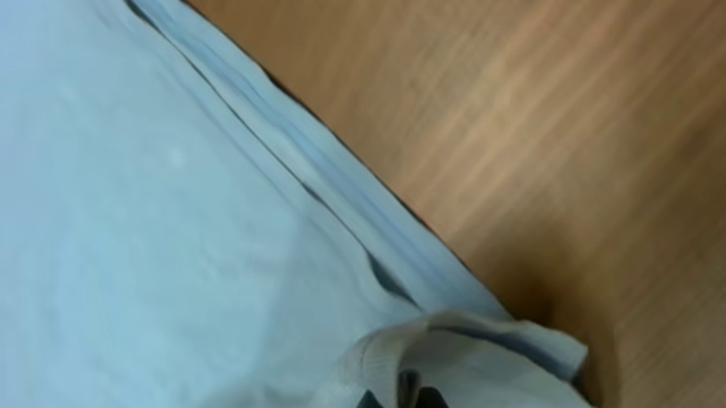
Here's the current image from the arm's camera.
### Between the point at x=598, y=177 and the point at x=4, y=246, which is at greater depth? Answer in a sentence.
The point at x=4, y=246 is further away.

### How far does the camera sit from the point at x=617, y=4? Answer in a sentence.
It's about 6.6 inches away.

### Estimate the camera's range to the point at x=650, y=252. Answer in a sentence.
The depth is 6.7 inches.

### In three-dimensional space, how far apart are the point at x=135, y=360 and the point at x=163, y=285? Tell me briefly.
About 1.8 inches.

